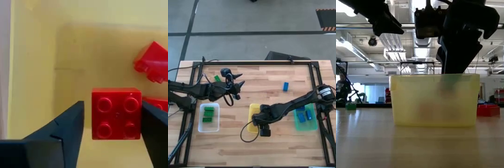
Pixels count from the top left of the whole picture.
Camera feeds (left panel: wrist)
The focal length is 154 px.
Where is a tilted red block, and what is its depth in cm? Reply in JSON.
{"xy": [158, 63], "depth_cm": 12.5}
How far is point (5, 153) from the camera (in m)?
0.035
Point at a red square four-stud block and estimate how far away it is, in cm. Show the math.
Position in the image: (116, 116)
Edges: (92, 113), (140, 113)
Size in pixels = 140 - 92 = 48 px
Physical size ~ 3.0 cm
Distance from the camera = focal length * physical size / size in pixels = 154 * 3.0 / 48 = 9.6 cm
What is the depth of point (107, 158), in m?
0.162
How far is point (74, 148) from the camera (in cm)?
7.6
